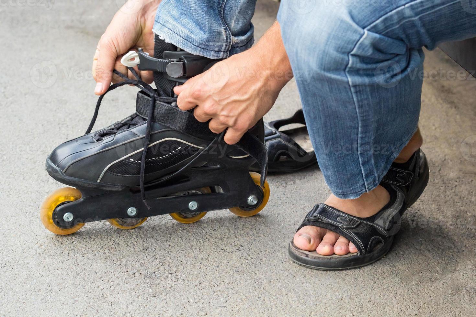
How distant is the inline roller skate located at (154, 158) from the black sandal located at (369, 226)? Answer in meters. roughly 0.295 meters
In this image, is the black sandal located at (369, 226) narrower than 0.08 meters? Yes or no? no
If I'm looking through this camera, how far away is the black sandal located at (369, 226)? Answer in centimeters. roughly 88.4 centimeters
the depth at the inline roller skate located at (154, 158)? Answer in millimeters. roughly 877 millimeters
